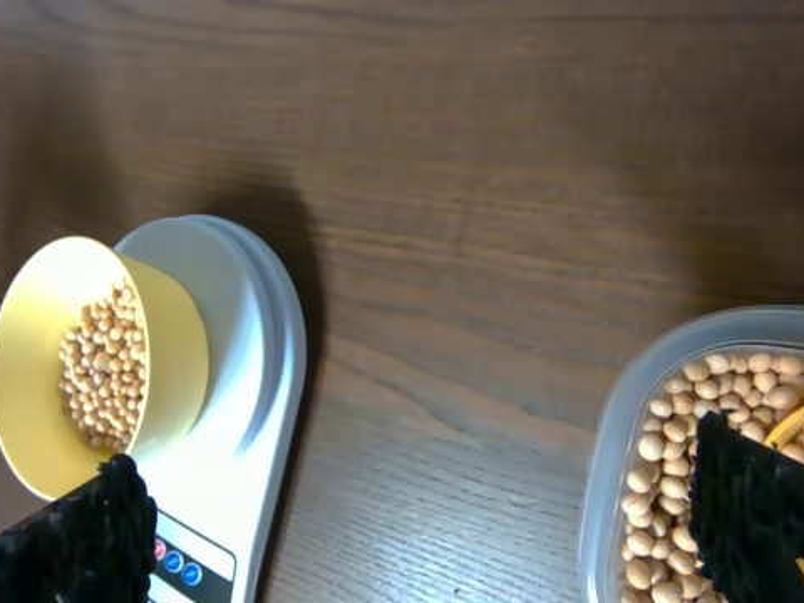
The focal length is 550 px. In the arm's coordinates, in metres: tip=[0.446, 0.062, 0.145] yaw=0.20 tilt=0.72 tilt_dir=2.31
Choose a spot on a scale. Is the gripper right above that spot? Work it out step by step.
Scale: at (215, 474)
Spot straight below the gripper: (550, 435)
Gap right in the image ≈ -0.166 m
Gap up in the image ≈ -0.023 m
Image right, in the arm's axes = (cos(yaw), sin(yaw)) = (cos(0.20), sin(0.20)) = (0.980, 0.199)
Image up, in the arm's axes = (-sin(yaw), cos(yaw)) = (-0.199, 0.980)
Move = gap right × image right + gap up × image up = -0.166 × (0.980, 0.199) + (-0.023) × (-0.199, 0.980) = (-0.158, -0.056) m
Target = tip + move = (0.446, 0.062) + (-0.158, -0.056) = (0.288, 0.006) m
Distance to move = √((-0.158)² + (-0.056)²) = 0.168 m
Lined up (within 0.02 m)? 0.168 ≥ 0.02, so no
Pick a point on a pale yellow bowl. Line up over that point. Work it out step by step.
Pale yellow bowl: at (69, 273)
Spot straight below the gripper: (550, 435)
Gap right in the image ≈ -0.218 m
Gap up in the image ≈ 0.075 m
Image right, in the arm's axes = (cos(yaw), sin(yaw)) = (cos(0.20), sin(0.20)) = (0.980, 0.199)
Image up, in the arm's axes = (-sin(yaw), cos(yaw)) = (-0.199, 0.980)
Move = gap right × image right + gap up × image up = -0.218 × (0.980, 0.199) + 0.075 × (-0.199, 0.980) = (-0.229, 0.030) m
Target = tip + move = (0.446, 0.062) + (-0.229, 0.030) = (0.217, 0.092) m
Distance to move = √((-0.229)² + 0.030²) = 0.231 m
Already lined up (within 0.02 m)? 0.231 ≥ 0.02, so no
